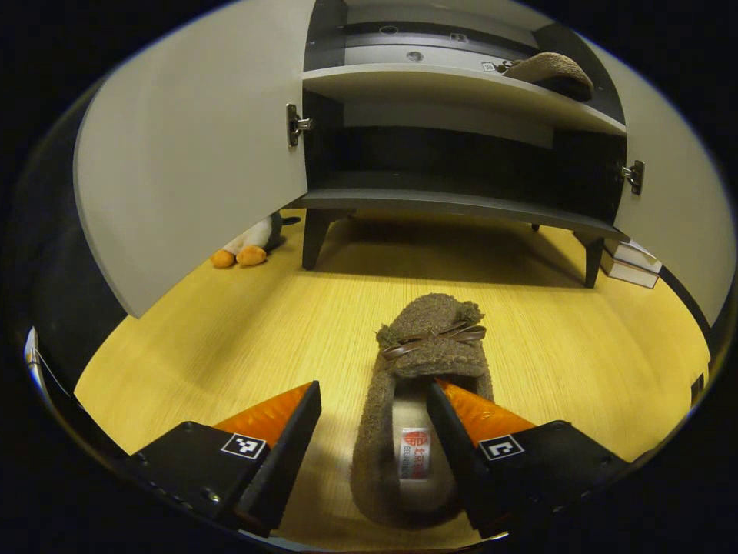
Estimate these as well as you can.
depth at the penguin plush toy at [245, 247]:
40.3 cm
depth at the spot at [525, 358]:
22.3 cm
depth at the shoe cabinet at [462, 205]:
27.2 cm
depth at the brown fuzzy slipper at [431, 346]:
14.9 cm
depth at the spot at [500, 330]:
26.4 cm
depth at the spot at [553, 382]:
18.7 cm
